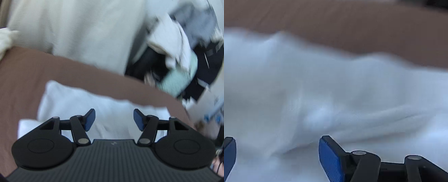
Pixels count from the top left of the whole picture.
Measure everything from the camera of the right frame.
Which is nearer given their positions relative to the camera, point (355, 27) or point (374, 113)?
point (374, 113)

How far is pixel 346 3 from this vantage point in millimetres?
432

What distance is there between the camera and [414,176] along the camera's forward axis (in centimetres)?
8.2

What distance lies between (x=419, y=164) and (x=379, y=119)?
0.143 m

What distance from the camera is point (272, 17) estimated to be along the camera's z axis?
385 millimetres

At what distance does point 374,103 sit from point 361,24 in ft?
0.559

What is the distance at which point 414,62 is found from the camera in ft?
1.011

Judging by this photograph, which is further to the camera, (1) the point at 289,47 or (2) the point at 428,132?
(1) the point at 289,47

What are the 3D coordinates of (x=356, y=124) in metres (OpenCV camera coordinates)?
(0.019, 0.030, 0.229)

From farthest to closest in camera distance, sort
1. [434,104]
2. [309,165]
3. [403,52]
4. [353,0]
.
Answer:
[353,0] → [403,52] → [434,104] → [309,165]

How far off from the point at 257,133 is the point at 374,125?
0.107m

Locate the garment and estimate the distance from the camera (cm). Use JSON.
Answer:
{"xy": [280, 87], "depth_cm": 25.7}

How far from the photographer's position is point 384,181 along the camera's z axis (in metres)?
0.093

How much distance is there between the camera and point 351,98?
0.819 ft

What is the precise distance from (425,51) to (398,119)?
0.138 metres

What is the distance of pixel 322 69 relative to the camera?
27.6cm

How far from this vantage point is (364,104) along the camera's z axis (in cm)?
24.5

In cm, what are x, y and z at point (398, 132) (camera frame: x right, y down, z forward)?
(5.8, 3.7, 22.5)
